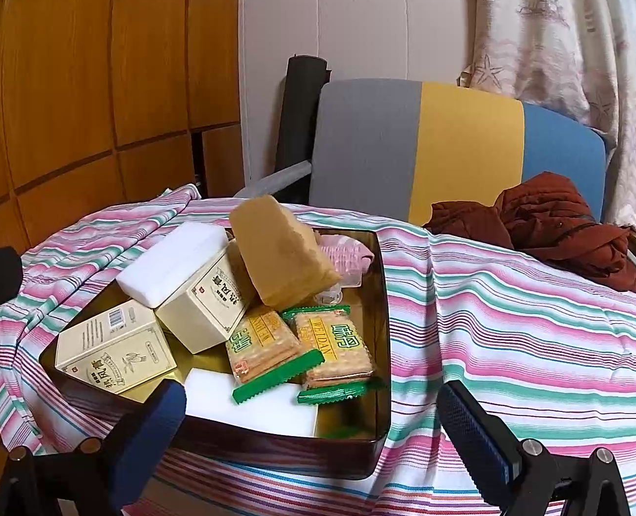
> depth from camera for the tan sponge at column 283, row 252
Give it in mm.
approx. 218 millimetres
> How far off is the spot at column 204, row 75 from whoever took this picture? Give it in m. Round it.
approx. 1.08 metres
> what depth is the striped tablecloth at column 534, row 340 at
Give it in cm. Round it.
approx. 26 centimetres
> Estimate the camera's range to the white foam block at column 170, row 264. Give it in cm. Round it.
approx. 23 centimetres
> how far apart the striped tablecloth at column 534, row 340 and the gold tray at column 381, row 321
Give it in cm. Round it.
approx. 20 centimetres
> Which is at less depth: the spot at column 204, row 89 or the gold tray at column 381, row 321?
the gold tray at column 381, row 321
